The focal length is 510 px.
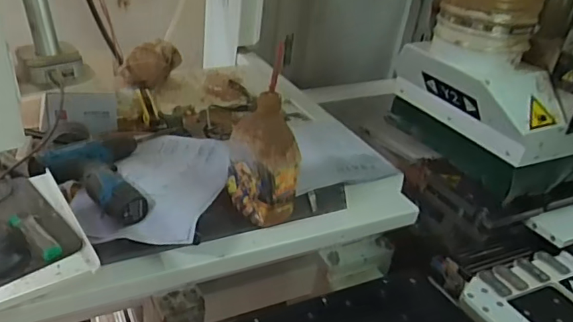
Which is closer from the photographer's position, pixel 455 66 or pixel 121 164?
pixel 121 164

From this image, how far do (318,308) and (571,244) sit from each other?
506 mm

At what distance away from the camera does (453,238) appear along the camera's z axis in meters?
1.124

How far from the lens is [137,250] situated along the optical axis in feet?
2.184

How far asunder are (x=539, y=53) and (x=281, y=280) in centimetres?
70.1

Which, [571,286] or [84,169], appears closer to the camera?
[84,169]

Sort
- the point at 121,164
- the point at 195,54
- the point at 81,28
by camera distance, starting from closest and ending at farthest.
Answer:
the point at 121,164 < the point at 195,54 < the point at 81,28

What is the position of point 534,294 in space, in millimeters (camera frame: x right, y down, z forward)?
(406, 223, 899)

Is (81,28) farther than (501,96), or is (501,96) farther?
(81,28)

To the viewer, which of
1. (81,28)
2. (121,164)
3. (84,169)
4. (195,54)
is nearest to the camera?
(84,169)

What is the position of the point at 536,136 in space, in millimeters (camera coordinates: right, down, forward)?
(419, -41, 927)

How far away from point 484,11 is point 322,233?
0.468 metres

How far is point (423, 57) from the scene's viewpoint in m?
1.028

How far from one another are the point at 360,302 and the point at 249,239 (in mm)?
240

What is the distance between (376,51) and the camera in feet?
6.806

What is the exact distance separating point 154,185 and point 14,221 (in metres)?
0.233

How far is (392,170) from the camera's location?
95.6 cm

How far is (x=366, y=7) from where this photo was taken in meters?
2.068

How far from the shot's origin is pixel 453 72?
95.8cm

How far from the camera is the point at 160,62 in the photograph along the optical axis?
3.615 ft

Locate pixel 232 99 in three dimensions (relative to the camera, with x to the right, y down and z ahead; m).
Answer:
(-0.123, -0.136, 1.125)

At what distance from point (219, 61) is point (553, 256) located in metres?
0.970

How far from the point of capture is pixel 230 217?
2.674ft
